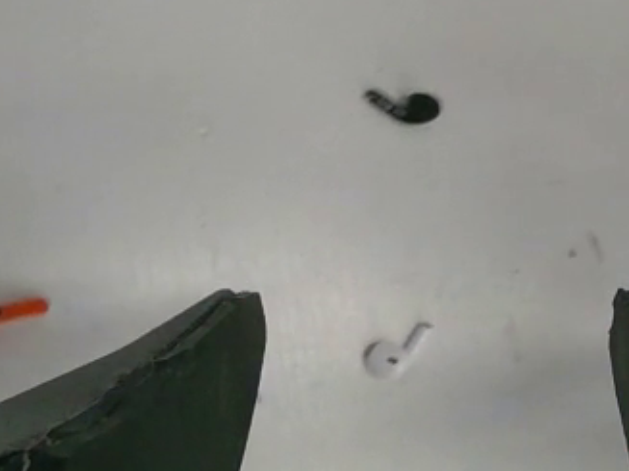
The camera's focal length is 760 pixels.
Prompt: The surface at (141, 2) — depth (inches)?
Response: ~11.7 inches

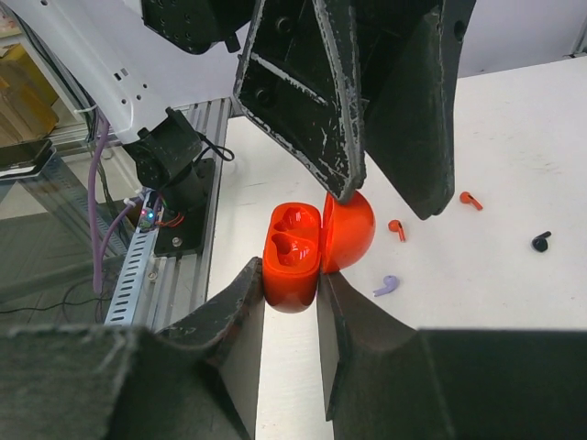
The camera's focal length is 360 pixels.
Prompt: The surface at (283, 241) — depth (inches)?
Response: ~5.3 inches

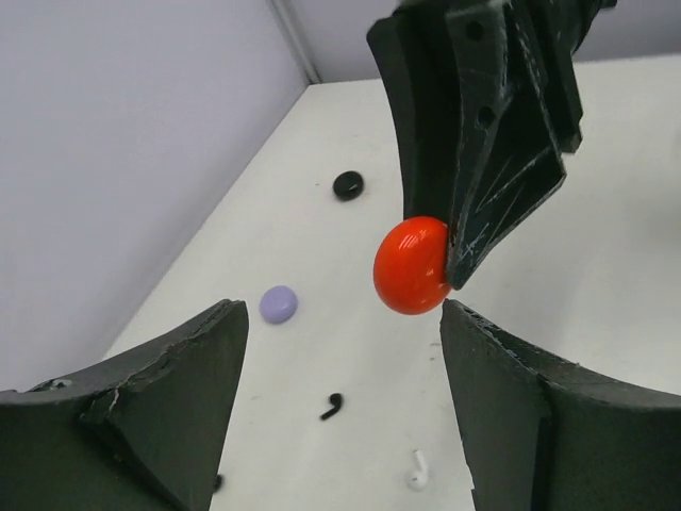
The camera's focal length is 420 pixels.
Prompt: The surface at (48, 391) — depth (inches)?
Response: ~2.7 inches

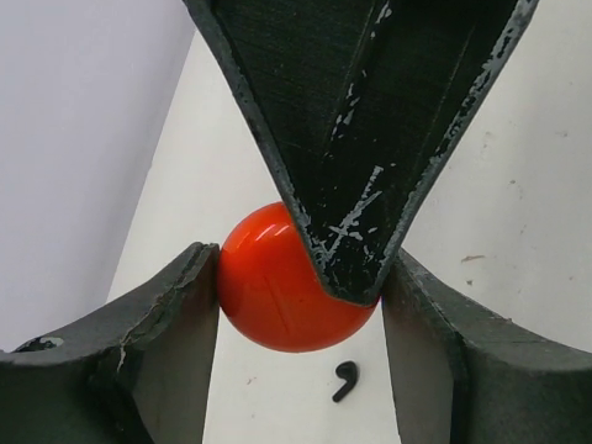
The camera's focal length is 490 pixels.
Prompt: The surface at (26, 241) — depth (inches)?
Response: ~22.5 inches

